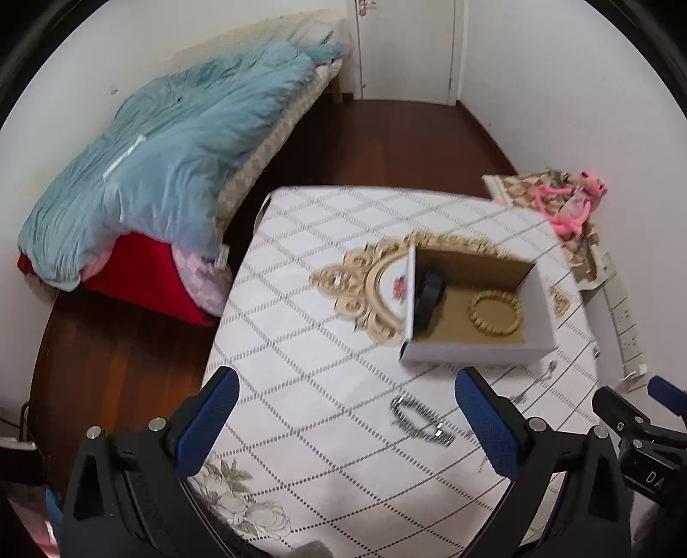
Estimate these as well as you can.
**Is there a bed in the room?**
Yes, there is.

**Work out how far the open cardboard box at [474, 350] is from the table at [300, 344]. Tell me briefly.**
Roughly 0.203 metres in a straight line.

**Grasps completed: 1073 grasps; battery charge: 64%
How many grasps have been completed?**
1073 grasps

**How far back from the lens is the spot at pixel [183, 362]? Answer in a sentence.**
It's 0.790 metres away.

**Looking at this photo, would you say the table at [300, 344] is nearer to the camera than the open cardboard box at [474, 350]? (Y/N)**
N.

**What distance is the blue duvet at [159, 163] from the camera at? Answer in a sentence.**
I'd say 0.352 metres.

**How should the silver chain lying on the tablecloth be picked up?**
Grip it gently by one section and lift it slowly so that it does not tangle or snag on the cloth.

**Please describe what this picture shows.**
A gripper is positioned above a table with a patterned white cloth, on which lie an open box holding a beaded bracelet and a black item and a silver chain outside it, with a bed and a door in the background.

